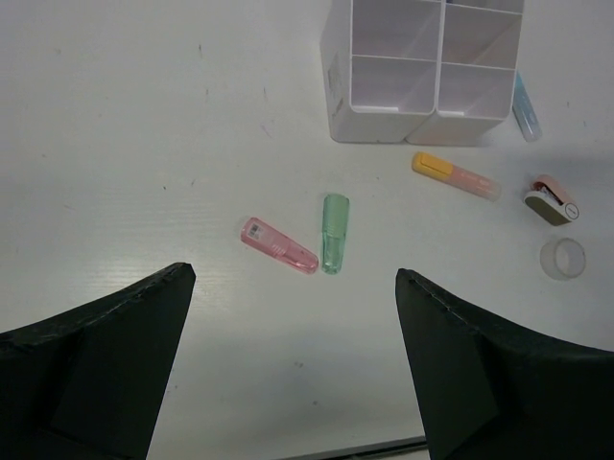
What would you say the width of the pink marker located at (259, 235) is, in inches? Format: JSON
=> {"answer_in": 1.0}
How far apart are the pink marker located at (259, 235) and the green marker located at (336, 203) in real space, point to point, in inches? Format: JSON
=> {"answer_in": 3.5}
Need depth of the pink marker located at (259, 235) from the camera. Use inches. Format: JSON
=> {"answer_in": 14.8}
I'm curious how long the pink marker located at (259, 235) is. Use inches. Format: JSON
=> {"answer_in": 3.4}
